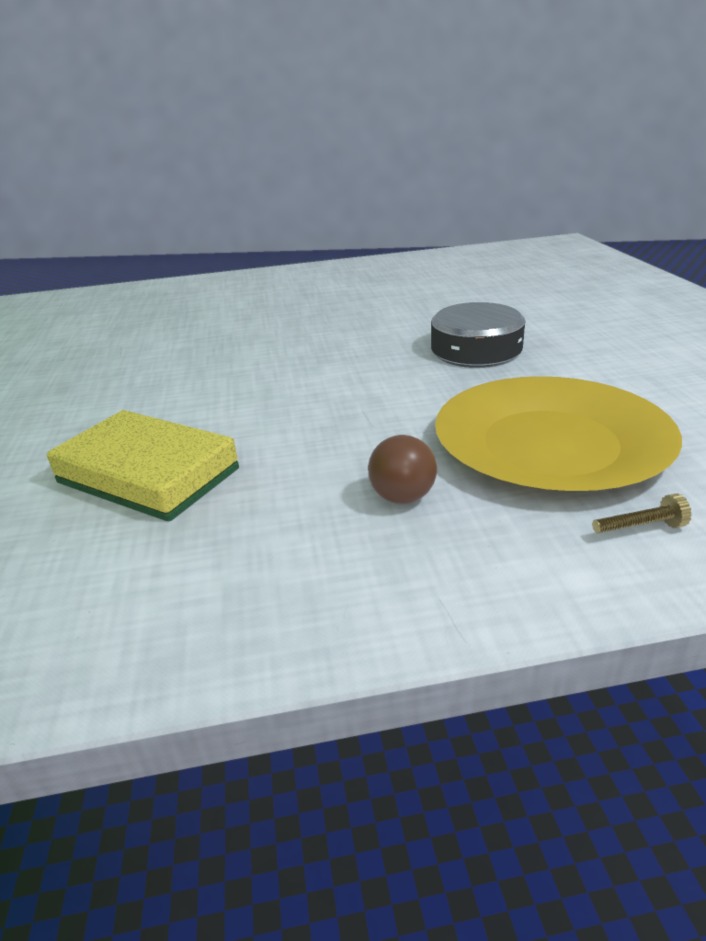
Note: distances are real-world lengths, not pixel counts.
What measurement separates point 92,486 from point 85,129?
3.798m

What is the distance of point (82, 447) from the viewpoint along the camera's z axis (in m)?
0.433

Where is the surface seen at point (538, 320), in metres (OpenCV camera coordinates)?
(0.193, -0.157, 0.655)

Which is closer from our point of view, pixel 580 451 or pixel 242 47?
pixel 580 451

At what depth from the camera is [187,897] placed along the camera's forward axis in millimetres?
783

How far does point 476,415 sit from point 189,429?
0.686 feet

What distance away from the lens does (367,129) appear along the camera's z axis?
10.614 feet

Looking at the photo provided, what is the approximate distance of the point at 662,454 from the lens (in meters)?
0.397

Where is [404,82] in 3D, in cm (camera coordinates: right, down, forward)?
(25.2, -191.8, 309.9)

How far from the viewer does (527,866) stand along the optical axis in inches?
31.02

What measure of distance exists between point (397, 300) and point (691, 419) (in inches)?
14.96

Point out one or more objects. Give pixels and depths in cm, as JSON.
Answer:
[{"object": "ball", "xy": [402, 469], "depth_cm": 36.8}, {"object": "sponge", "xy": [144, 463], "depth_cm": 40.8}]

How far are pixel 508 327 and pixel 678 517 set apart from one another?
254mm

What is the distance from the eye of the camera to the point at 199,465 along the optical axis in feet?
1.330

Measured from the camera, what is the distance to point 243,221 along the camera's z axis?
3.588 metres

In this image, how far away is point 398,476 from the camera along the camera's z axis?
14.52 inches

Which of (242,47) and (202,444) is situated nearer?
(202,444)

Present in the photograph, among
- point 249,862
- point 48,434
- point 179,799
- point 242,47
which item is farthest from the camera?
point 242,47
